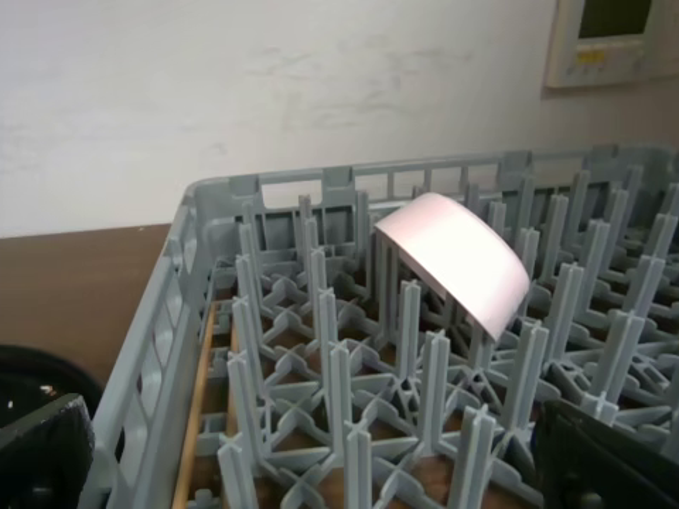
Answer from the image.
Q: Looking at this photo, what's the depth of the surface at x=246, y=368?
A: approximately 10.0 inches
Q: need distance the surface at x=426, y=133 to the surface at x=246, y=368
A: approximately 18.1 inches
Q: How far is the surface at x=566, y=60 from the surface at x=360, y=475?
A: approximately 23.0 inches
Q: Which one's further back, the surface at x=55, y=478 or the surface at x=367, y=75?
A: the surface at x=367, y=75
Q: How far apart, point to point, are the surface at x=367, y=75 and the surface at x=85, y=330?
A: approximately 17.0 inches
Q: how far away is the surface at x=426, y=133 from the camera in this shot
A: approximately 24.4 inches
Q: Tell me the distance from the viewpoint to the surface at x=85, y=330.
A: approximately 16.3 inches
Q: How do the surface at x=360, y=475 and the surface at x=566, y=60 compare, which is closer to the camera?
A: the surface at x=360, y=475
